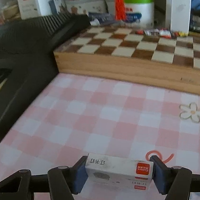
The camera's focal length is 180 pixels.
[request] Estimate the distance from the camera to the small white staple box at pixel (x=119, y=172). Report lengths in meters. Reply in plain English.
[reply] That's 0.111 metres.
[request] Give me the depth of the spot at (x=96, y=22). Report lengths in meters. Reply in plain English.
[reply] Roughly 0.474 metres.
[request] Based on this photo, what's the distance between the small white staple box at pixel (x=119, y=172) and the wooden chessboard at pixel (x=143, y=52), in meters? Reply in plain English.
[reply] Best guess: 0.201 metres.
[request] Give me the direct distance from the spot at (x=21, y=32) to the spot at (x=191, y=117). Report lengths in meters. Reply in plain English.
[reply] 0.456 metres or so.
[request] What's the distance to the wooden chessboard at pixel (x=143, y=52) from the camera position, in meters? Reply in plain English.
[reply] About 0.262 metres.
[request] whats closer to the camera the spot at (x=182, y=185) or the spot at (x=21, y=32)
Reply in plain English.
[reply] The spot at (x=182, y=185), by the look of it.
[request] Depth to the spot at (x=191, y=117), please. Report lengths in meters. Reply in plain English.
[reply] Maybe 0.212 metres.
